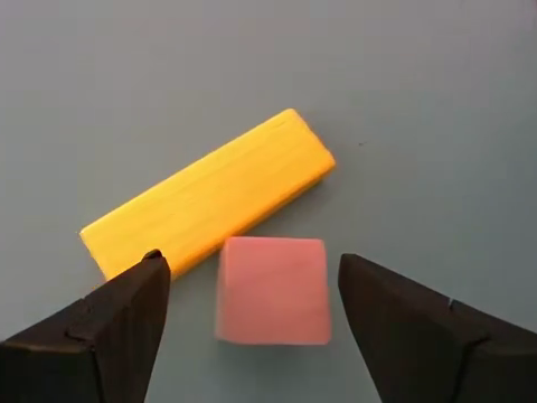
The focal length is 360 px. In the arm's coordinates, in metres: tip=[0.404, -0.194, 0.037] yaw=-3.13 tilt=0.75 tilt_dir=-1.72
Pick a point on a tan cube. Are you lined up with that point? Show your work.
Tan cube: at (272, 288)
Going straight down, the gripper lands at: (257, 267)
Gap right in the image ≈ 0.004 m
Gap up in the image ≈ -0.007 m
Image right, in the arm's axes = (cos(yaw), sin(yaw)) = (cos(-3.13), sin(-3.13)) = (-1.000, -0.012)
Image up, in the arm's axes = (-sin(yaw), cos(yaw)) = (0.012, -1.000)
Move = gap right * image right + gap up * image up = 0.004 * (-1.000, -0.012) + (-0.007) * (0.012, -1.000) = (-0.004, 0.007) m
Target = tip + move = (0.404, -0.194) + (-0.004, 0.007) = (0.400, -0.187) m
Length of the move = sqrt((-0.004)^2 + 0.007^2) = 0.008 m
Lined up (within 0.02 m)? 0.008 < 0.02, so yes
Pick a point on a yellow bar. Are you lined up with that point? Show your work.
Yellow bar: at (209, 193)
Going straight down, the gripper lands at: (257, 267)
Gap right in the image ≈ -0.014 m
Gap up in the image ≈ 0.027 m
Image right, in the arm's axes = (cos(yaw), sin(yaw)) = (cos(-3.13), sin(-3.13)) = (-1.000, -0.012)
Image up, in the arm's axes = (-sin(yaw), cos(yaw)) = (0.012, -1.000)
Move = gap right * image right + gap up * image up = -0.014 * (-1.000, -0.012) + 0.027 * (0.012, -1.000) = (0.014, -0.027) m
Target = tip + move = (0.404, -0.194) + (0.014, -0.027) = (0.418, -0.221) m
Length of the move = sqrt(0.014^2 + (-0.027)^2) = 0.030 m
Lined up (within 0.02 m)? 0.030 >= 0.02, so no
